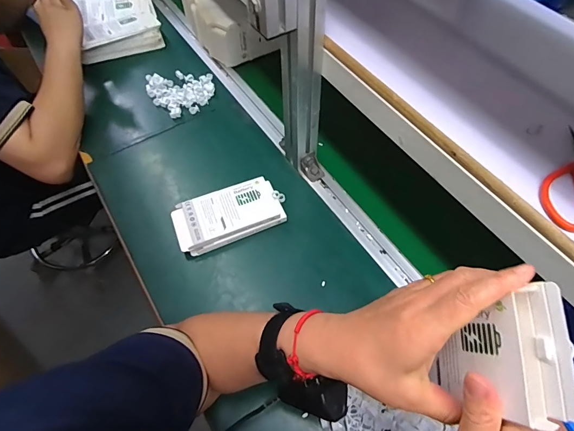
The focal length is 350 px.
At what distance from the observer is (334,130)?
24.85 inches

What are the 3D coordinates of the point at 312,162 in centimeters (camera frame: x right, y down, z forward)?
(4.3, -9.1, 59.7)

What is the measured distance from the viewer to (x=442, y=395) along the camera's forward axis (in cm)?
24.5

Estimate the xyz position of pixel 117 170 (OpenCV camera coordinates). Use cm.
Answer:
(-28.3, -7.6, 60.8)

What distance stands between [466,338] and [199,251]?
37.8cm

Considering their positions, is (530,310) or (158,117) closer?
(530,310)

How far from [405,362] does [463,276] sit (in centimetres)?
7.3

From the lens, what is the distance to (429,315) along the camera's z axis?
235 mm

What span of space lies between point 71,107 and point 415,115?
586 mm

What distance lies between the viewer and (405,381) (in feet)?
0.80

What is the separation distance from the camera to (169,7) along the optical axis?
0.87 m

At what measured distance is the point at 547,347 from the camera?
7.81 inches

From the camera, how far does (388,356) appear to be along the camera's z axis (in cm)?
24.0

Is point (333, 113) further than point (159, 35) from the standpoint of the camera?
No

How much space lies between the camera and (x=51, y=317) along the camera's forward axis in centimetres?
112.4

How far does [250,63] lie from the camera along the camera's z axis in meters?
0.77

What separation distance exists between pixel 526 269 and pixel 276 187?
0.41 meters

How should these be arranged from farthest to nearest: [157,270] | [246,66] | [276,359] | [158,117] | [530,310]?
1. [246,66]
2. [158,117]
3. [157,270]
4. [276,359]
5. [530,310]

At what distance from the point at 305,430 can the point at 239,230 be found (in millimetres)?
271

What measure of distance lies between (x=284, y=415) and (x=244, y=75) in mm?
643

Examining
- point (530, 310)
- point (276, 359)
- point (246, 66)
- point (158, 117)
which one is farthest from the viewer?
point (246, 66)

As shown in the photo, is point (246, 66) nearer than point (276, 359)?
No

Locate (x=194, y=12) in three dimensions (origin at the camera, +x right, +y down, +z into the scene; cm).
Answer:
(-18.5, -40.8, 71.9)
